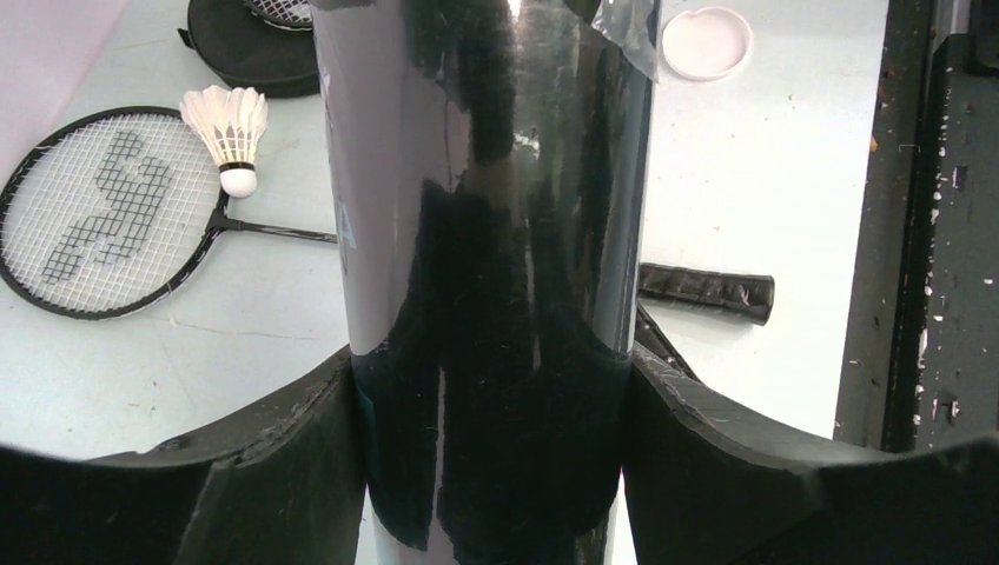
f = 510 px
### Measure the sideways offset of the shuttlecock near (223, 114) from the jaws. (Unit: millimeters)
Roughly 217 mm to the left for the shuttlecock near (223, 114).

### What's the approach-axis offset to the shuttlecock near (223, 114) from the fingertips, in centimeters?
Approximately 27.4 cm.

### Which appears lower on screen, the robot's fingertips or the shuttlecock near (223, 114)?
The robot's fingertips are lower in the image.

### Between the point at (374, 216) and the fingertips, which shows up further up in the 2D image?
The point at (374, 216) is further up in the 2D image.

